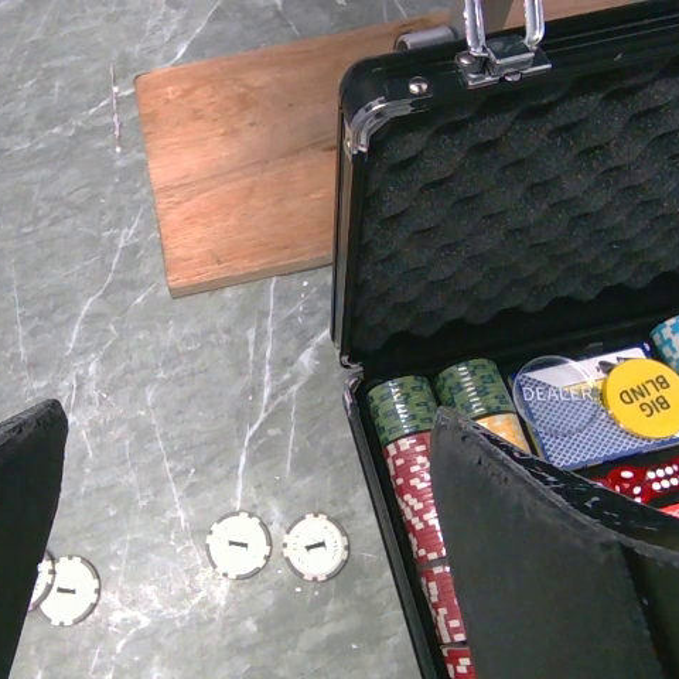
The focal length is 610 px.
Input: Must the end effector translate rightward to align with the blue card deck seen at <580, 432>? Return a boolean.
Output: True
Input: The blue card deck seen at <580, 432>: still ahead of the fingertips after they advance 30 centimetres in the direction they face? Return a boolean.
Output: False
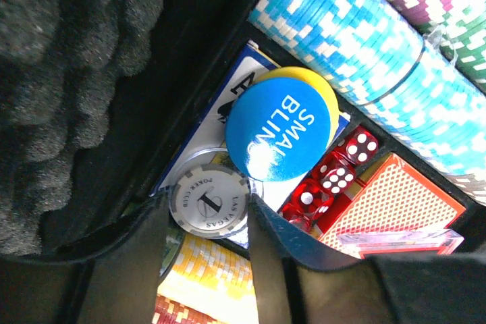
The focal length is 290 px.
Input: Must the end effector translate rightward to align with the red dice seen at <360, 144>? Return a boolean.
Output: True
Input: The blue disc seen at <279, 129>: still ahead of the fingertips after they advance 4 centimetres in the direction they face? Return a boolean.
Output: False
